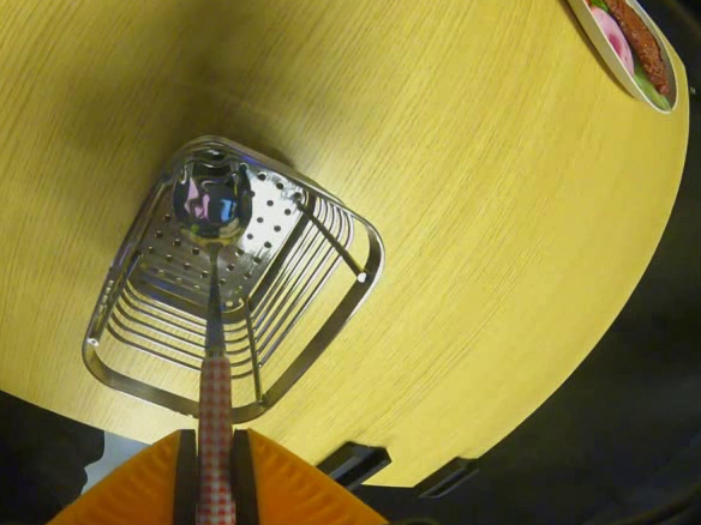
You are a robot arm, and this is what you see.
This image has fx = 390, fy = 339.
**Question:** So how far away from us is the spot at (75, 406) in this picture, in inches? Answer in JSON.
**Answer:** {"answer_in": 9.1}

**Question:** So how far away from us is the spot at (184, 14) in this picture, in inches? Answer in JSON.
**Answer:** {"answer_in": 6.2}

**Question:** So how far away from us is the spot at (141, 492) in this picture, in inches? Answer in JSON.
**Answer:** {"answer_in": 3.1}

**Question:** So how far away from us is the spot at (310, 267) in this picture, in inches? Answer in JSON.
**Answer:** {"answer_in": 9.0}

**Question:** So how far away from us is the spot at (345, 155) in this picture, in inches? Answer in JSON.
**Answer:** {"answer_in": 8.5}

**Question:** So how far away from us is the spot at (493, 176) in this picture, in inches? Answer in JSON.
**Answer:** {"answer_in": 9.9}

